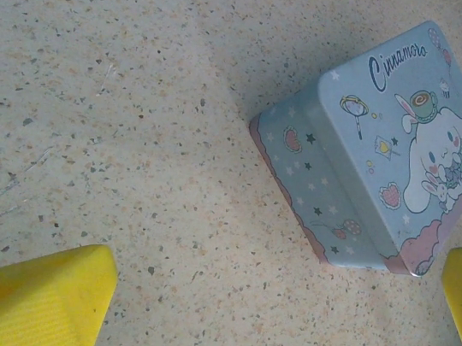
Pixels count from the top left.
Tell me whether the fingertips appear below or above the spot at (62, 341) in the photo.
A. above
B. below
A. above
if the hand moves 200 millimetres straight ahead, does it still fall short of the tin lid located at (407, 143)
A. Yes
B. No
B. No
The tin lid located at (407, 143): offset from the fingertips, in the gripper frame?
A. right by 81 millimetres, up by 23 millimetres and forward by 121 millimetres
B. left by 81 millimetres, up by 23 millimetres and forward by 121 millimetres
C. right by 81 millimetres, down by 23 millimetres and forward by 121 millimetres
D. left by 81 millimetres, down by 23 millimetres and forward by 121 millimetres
C. right by 81 millimetres, down by 23 millimetres and forward by 121 millimetres
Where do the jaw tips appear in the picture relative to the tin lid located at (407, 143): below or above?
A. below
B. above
A. below
